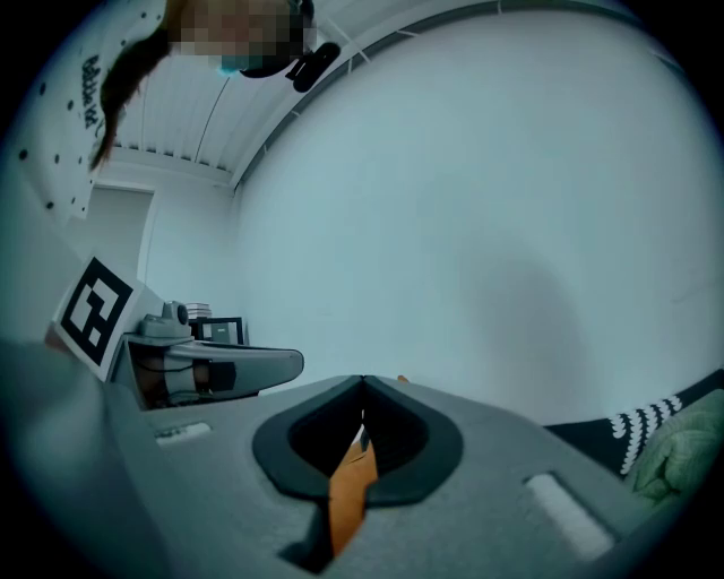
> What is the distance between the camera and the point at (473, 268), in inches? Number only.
15.9
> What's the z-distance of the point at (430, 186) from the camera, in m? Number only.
0.466
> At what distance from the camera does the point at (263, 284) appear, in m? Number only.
1.120
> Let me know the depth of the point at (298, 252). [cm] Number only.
85.3
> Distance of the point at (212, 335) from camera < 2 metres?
yes
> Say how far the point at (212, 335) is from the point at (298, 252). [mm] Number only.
1072
